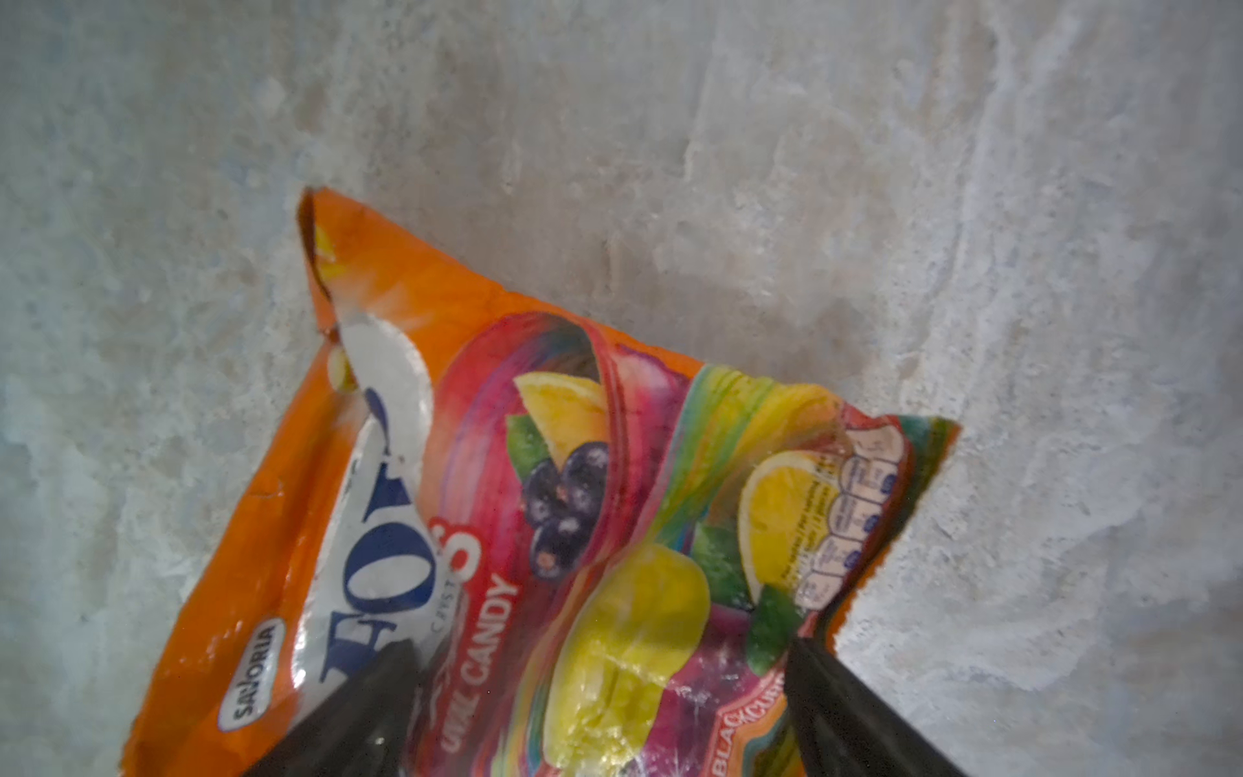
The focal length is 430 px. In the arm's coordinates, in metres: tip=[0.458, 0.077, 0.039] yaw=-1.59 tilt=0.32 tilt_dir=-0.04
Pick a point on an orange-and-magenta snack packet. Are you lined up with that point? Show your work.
Orange-and-magenta snack packet: pixel (541, 497)
Where the gripper would land: (597, 664)
Gap right in the image ~ -0.011 m
Gap up in the image ~ 0.038 m
Image right, in the arm's axes = (cos(yaw), sin(yaw)) = (cos(-1.59), sin(-1.59)) = (-0.019, -1.000)
Image up, in the arm's axes = (-sin(yaw), cos(yaw)) = (1.000, -0.019)
Move = gap right * image right + gap up * image up = -0.011 * (-0.019, -1.000) + 0.038 * (1.000, -0.019) = (0.038, 0.010) m
New position = tip + move = (0.458, 0.077) + (0.038, 0.010) = (0.496, 0.087) m
Distance to move = sqrt(0.038**2 + 0.010**2) = 0.039 m
Lined up (within 0.02 m)? 0.039 >= 0.02, so no
